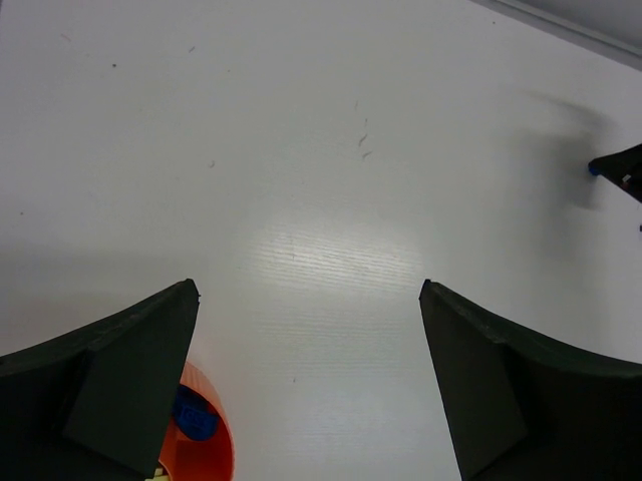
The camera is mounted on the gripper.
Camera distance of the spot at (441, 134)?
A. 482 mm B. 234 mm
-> A
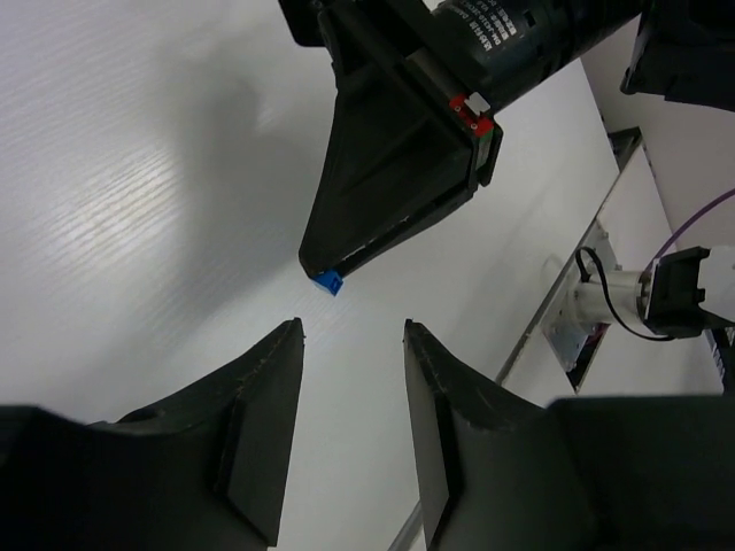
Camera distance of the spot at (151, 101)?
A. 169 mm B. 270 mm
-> B
